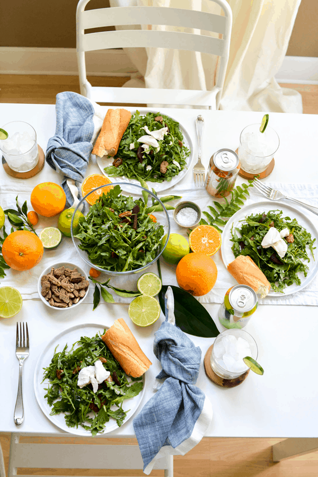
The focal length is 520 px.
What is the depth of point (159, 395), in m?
0.963
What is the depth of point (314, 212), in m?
1.153
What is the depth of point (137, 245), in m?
1.041
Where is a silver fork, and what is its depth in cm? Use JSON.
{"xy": [21, 359], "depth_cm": 100.9}
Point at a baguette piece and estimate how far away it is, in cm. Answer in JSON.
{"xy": [126, 349], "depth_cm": 98.5}
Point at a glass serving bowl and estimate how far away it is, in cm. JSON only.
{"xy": [135, 196], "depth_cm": 116.0}
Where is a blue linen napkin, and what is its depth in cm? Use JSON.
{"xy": [71, 139], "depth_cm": 117.5}
